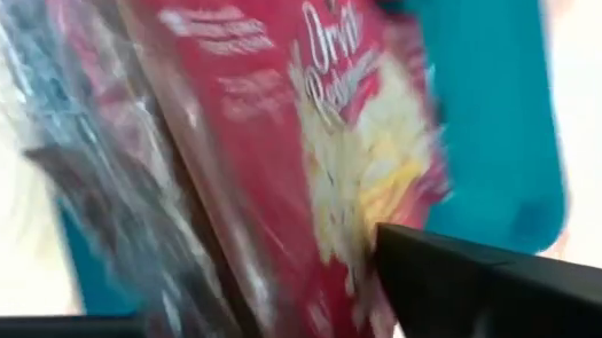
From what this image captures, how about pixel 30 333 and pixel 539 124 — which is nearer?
pixel 30 333

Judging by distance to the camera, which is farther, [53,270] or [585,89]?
[585,89]

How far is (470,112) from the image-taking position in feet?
0.606

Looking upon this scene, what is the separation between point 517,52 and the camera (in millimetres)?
168

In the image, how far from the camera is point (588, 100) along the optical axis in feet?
0.883

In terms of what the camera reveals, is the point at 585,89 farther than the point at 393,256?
Yes

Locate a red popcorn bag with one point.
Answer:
(306, 164)

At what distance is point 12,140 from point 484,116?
0.205 m

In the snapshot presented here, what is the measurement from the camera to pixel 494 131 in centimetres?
17.9

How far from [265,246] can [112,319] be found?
4.6cm

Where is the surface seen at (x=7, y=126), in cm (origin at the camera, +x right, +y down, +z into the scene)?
(-11.4, -1.7, 13.9)

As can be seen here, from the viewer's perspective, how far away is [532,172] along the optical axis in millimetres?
172

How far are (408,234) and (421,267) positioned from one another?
17mm

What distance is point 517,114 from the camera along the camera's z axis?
17.2 centimetres

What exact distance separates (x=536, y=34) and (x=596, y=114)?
15.6cm

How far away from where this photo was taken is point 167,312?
6.0 cm

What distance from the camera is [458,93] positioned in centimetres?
18.7

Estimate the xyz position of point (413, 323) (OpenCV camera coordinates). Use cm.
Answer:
(2.2, 3.1, 7.4)
